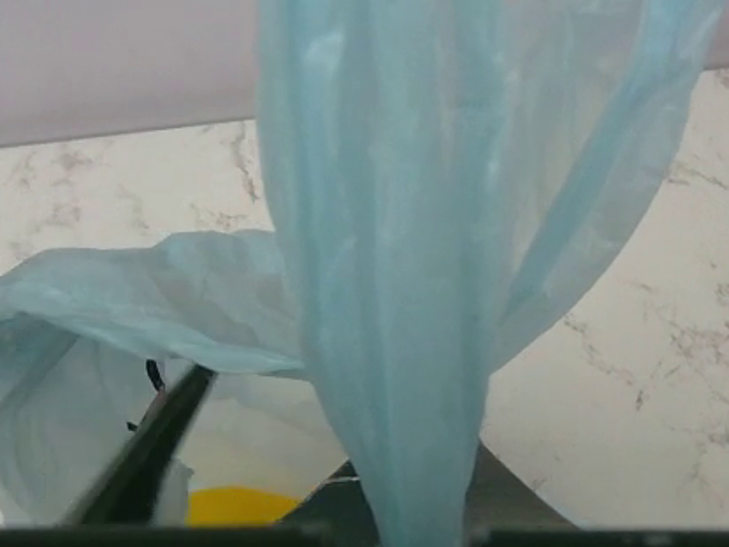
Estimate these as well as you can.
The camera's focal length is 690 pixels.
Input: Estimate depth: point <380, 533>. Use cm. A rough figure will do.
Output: 7 centimetres
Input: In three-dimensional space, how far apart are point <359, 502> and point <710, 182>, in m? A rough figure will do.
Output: 0.49 metres
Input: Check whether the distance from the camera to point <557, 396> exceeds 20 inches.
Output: No
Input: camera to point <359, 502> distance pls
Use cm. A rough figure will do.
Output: 8 centimetres
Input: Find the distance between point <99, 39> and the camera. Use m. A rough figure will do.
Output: 0.62 metres
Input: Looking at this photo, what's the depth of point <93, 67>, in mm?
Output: 641 millimetres
